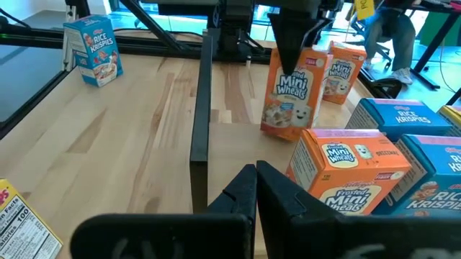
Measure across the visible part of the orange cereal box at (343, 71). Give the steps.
Physical size ≈ 12.7 cm
Endpoints: (337, 103), (349, 45)
Apparent size = √((349 − 337)² + (103 − 45)²) = 59 px
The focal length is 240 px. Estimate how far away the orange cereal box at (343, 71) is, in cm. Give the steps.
Depth = focal length × physical size ÷ apparent size = 240 × 12.7 ÷ 59 = 51.7 cm
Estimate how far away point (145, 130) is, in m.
0.41
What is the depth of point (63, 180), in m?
0.32
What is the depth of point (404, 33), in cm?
266.2
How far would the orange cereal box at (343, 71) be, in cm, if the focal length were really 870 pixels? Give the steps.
Depth = focal length × physical size ÷ apparent size = 870 × 12.7 ÷ 59 = 187.3 cm
